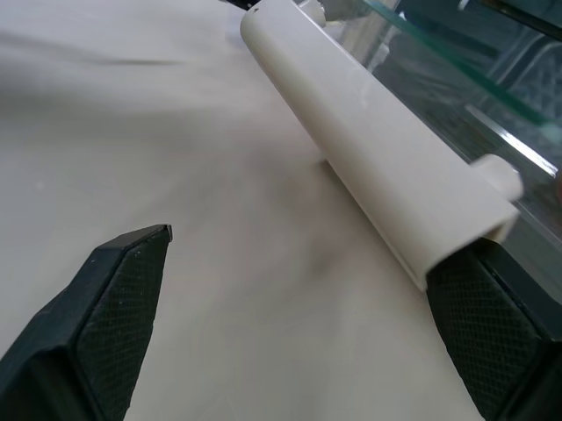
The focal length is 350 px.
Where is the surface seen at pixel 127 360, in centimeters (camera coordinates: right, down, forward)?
(-3.1, 3.1, 7.0)

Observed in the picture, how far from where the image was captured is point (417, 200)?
81 mm

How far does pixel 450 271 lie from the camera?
0.08m

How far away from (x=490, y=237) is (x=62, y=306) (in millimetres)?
87

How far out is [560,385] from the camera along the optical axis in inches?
2.13

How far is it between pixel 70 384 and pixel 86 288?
1.6cm

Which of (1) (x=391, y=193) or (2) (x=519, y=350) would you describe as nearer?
(2) (x=519, y=350)

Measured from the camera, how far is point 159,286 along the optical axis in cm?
8.9

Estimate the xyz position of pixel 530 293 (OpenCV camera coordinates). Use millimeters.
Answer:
(46, 15, 62)

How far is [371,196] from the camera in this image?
9.3 centimetres

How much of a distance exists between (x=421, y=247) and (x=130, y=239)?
0.07m

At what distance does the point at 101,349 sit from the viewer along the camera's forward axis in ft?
0.20

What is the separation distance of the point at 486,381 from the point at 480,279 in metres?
0.02

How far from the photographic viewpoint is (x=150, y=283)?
0.08 meters

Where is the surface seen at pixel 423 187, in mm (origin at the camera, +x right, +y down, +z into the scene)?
(35, -5, 81)

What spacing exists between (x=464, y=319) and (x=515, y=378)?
14mm

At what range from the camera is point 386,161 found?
0.292 feet

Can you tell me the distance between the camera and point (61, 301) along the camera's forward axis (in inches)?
2.41

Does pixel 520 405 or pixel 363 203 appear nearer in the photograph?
pixel 520 405

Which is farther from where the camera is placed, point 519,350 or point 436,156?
point 436,156

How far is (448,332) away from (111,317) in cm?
7.2
